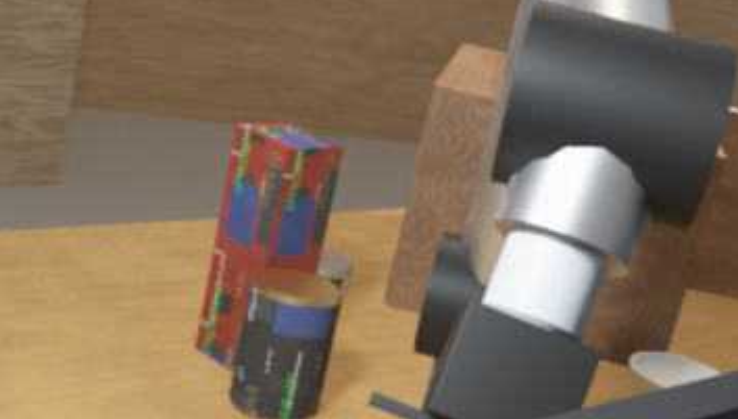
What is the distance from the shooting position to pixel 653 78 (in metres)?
0.613

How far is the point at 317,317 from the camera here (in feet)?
3.539

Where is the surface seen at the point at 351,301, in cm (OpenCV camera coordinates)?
(-1.8, 9.5, 142.3)

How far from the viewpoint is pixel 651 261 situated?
54.24 inches

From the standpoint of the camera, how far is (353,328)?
1348 millimetres

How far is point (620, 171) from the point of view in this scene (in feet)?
2.024

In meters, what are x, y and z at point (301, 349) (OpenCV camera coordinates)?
(-0.053, 0.110, 1.082)

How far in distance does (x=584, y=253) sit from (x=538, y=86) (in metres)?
0.078

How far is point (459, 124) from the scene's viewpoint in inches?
54.12

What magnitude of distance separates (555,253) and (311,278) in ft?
1.720

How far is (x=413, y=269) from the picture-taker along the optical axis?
55.83 inches

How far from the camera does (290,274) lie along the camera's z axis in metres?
1.122

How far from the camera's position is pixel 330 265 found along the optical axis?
4.616 ft

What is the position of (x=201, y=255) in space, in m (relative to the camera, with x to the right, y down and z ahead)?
(-0.176, 0.049, 1.462)
